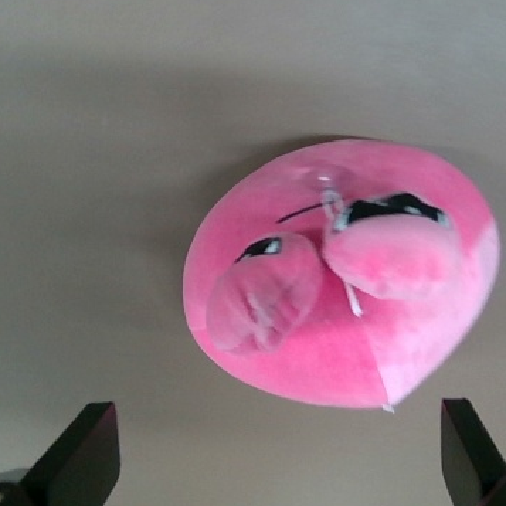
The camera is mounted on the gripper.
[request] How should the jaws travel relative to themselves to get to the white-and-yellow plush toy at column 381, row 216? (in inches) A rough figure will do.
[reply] I can't answer that: there isn't a white-and-yellow plush toy in the photo.
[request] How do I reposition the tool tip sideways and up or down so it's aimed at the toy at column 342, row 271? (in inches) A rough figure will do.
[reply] right by 1in, up by 1in
